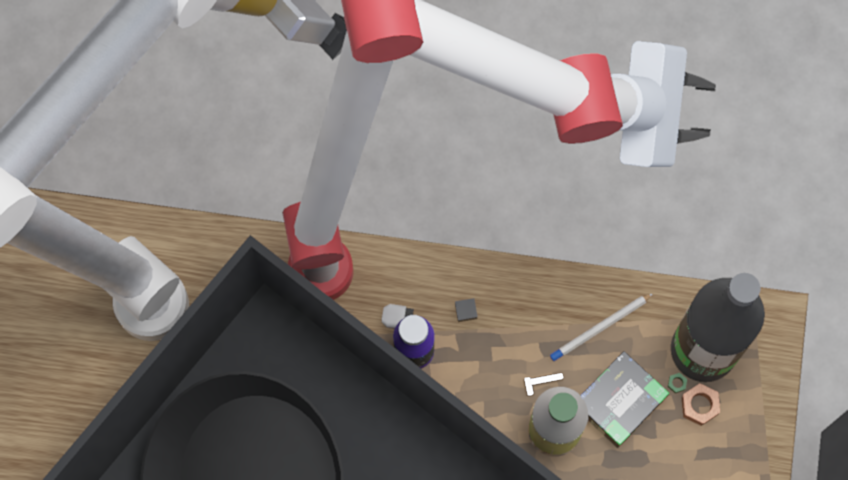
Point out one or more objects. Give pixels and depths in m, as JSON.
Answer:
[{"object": "bottle", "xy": [557, 421], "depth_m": 2.086}, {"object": "hex key", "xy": [540, 381], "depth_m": 2.234}]

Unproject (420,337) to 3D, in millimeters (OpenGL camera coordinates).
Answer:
(-4, -104, -2138)

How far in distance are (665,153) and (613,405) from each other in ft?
1.493

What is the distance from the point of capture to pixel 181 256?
7.483 feet

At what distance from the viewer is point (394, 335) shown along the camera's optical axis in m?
2.171

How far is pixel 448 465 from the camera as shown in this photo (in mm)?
2216

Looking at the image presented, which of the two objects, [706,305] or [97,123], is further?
[97,123]

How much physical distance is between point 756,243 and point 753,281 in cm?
125.8

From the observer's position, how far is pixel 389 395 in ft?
7.335

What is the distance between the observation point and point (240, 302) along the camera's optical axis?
223.2 cm

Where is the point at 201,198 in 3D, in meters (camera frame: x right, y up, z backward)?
(-0.358, 0.067, -3.223)

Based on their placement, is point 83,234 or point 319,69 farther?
point 319,69

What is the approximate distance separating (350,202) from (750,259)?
2.118 ft

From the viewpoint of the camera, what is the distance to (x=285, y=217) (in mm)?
2104

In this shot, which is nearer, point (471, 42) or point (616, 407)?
point (471, 42)

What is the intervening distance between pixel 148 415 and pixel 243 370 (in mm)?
117

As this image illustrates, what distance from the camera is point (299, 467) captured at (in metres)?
2.154

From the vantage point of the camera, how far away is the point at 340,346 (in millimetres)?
2250
